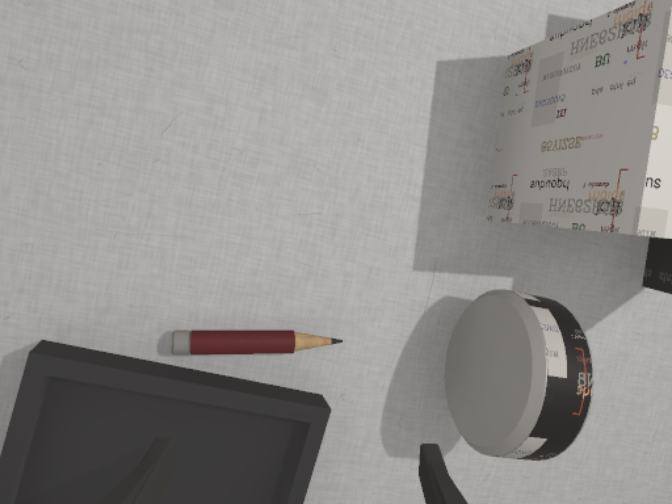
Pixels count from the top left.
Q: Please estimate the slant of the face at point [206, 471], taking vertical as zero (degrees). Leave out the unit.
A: 90
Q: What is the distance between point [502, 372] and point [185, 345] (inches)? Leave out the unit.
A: 6.2
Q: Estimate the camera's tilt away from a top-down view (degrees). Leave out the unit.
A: 17
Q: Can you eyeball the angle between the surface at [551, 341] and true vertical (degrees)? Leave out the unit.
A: 53
